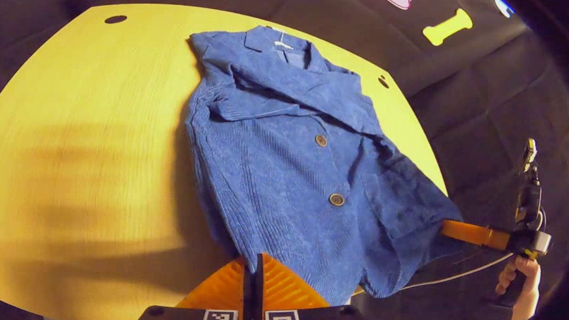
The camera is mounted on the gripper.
The distance between the lens and the surface at [399, 237] is 31.0 cm.
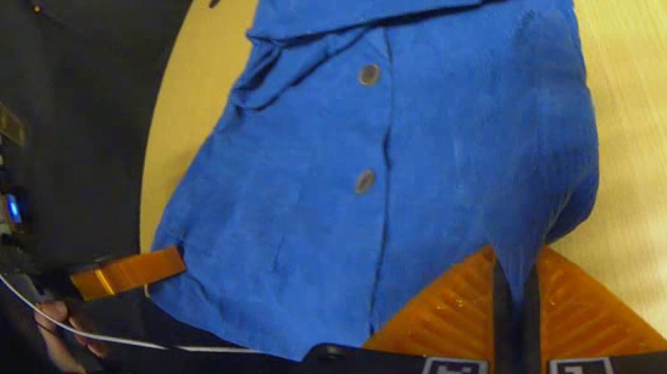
The distance between the lens and the surface at [660, 346] is 6.5 cm.
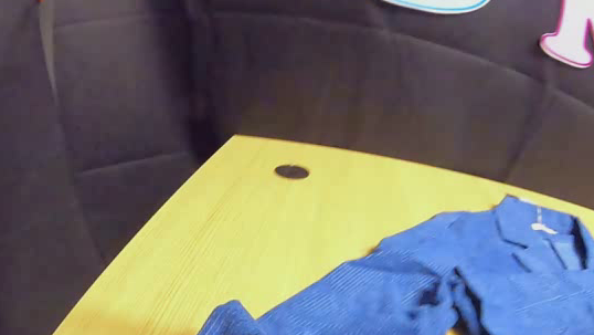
The distance between the lens and the surface at [349, 90] is 63.4 cm.
